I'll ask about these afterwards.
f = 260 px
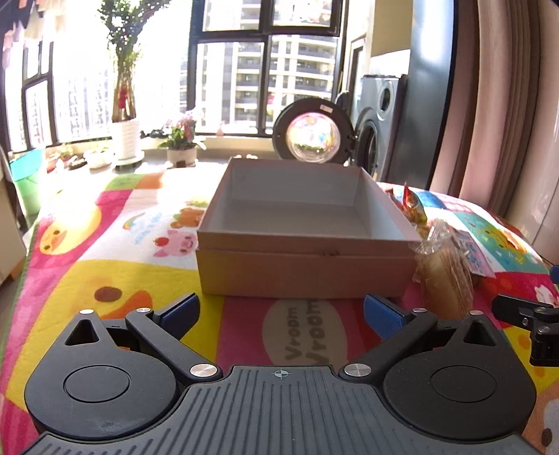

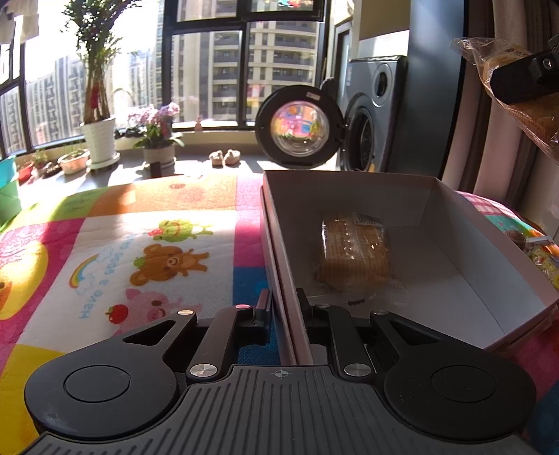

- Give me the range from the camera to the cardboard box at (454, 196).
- Approximately 23.1 cm
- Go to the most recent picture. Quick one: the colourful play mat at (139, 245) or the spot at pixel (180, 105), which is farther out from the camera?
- The spot at pixel (180, 105)
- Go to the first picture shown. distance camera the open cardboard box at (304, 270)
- Approximately 20.7 cm
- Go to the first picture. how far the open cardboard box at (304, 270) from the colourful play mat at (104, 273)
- Approximately 19.9 cm
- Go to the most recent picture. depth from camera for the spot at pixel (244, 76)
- Approximately 206.0 cm
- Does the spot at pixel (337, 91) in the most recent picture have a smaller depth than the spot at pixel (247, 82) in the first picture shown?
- Yes
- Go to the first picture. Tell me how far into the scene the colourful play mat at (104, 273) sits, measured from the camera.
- Approximately 22.2 cm
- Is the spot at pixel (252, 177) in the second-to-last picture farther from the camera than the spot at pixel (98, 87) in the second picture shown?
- No
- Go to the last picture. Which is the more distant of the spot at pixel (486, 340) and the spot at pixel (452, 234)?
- The spot at pixel (452, 234)
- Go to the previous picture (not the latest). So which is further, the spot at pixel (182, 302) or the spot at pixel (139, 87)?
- The spot at pixel (139, 87)
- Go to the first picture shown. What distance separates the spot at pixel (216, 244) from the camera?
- Approximately 19.5 cm
